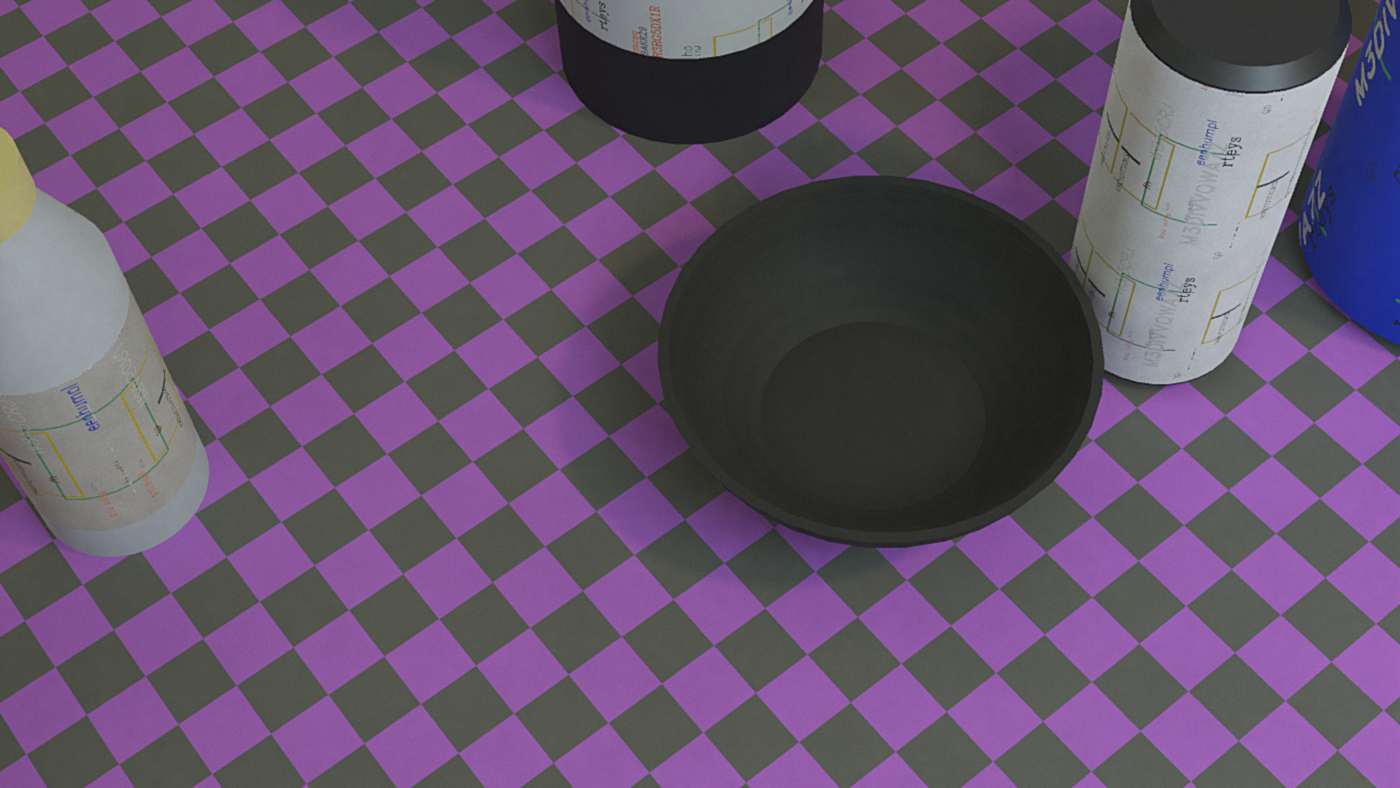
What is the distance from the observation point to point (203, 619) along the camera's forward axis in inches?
20.41

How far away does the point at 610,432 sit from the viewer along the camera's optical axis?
0.549 m

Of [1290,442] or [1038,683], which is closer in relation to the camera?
[1038,683]

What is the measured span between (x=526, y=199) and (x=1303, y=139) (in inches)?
9.57

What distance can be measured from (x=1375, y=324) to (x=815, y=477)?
0.172 metres

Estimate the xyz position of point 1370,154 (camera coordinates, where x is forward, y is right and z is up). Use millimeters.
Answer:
(515, 184, 66)

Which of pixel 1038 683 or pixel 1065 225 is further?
pixel 1065 225

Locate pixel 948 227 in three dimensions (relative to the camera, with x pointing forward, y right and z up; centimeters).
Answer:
(55.2, 7.3, 4.9)

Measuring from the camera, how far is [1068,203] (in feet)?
1.939

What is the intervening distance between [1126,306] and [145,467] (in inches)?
10.71

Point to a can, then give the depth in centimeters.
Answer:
(1198, 172), 46.9 centimeters

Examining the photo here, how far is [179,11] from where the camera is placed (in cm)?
64.7

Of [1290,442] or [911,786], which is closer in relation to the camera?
[911,786]

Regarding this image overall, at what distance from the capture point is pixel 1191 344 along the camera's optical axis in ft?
1.742

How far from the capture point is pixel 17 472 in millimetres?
500

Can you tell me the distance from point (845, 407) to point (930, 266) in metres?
0.051

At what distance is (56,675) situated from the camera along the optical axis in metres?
0.510

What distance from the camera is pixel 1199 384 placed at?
0.553 m
